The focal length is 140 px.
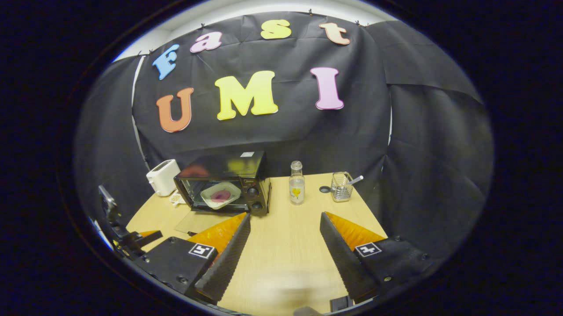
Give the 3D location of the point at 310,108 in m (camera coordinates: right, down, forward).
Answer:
(0.115, -0.292, 0.626)

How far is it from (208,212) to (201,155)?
1.230 feet

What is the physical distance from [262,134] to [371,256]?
676 millimetres

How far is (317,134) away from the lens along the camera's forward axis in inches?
26.81

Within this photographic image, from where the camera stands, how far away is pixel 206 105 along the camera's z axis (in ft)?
1.968

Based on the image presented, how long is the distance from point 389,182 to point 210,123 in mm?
1073

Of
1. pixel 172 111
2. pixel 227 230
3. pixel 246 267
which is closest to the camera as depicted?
pixel 227 230

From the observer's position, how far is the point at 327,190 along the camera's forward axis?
1.917ft

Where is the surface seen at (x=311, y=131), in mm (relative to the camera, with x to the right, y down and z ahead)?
(122, -176, 673)

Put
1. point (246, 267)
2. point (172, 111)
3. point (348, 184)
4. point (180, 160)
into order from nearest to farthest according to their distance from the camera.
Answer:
point (246, 267)
point (348, 184)
point (172, 111)
point (180, 160)

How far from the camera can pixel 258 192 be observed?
0.412 metres

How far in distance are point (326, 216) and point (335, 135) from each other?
2.083ft

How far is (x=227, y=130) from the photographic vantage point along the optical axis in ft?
2.158

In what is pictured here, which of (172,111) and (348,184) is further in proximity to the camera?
(172,111)

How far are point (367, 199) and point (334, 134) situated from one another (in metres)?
0.601

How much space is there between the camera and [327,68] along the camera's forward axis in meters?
0.532

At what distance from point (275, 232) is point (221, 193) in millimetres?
255

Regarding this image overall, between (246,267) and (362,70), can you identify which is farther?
(362,70)

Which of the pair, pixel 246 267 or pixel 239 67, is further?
pixel 239 67

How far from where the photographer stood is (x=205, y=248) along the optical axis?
0.211 feet

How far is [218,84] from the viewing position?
55.5cm

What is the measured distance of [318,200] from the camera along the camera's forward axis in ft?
1.750

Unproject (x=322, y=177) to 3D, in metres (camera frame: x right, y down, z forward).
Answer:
(0.179, 0.077, 0.694)
